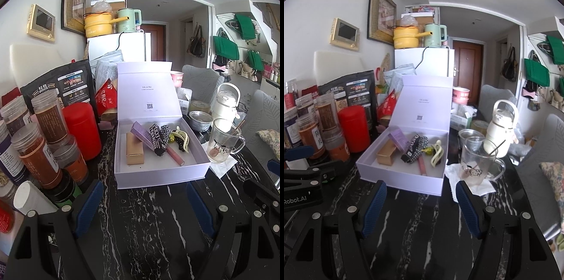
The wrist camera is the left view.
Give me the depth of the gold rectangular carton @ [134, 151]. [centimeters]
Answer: 33.6 cm
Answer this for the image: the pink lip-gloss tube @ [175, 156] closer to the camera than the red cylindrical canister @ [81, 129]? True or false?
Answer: false
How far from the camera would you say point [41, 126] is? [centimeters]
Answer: 21.2 cm
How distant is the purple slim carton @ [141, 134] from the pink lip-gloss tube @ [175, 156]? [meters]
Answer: 0.109 m
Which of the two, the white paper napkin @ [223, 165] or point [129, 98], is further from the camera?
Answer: point [129, 98]
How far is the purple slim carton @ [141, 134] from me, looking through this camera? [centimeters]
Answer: 35.6 cm
